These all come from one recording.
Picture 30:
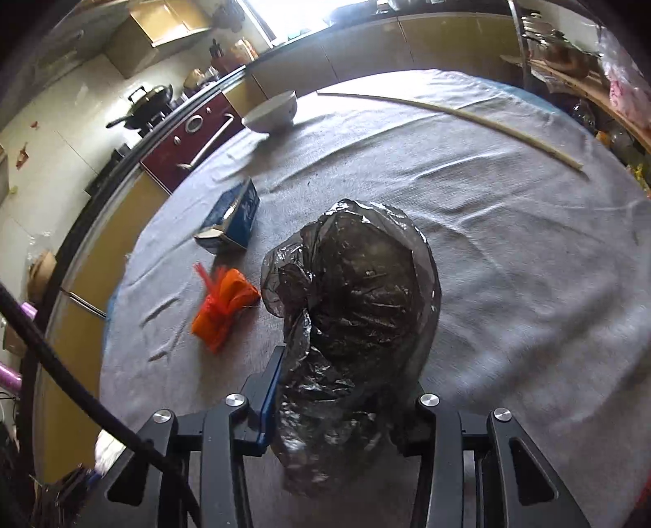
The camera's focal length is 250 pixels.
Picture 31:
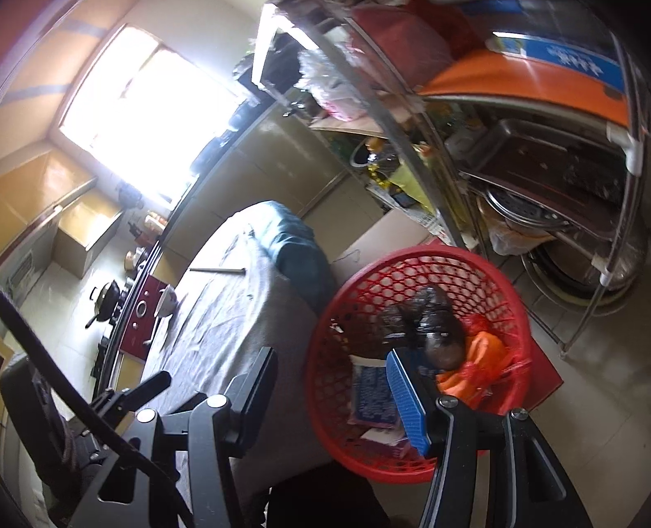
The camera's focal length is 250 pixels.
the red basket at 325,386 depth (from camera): 266 millimeters
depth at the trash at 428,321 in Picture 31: 229 millimeters
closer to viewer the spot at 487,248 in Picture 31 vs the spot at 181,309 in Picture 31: The spot at 487,248 in Picture 31
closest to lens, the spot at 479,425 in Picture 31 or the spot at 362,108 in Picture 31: The spot at 479,425 in Picture 31
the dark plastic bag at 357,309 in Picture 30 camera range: 92 millimeters
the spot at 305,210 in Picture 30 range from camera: 247 millimeters
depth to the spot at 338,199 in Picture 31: 1634 millimeters
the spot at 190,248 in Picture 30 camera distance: 320 millimeters
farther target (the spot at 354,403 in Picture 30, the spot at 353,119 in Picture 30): The spot at 353,119 in Picture 30
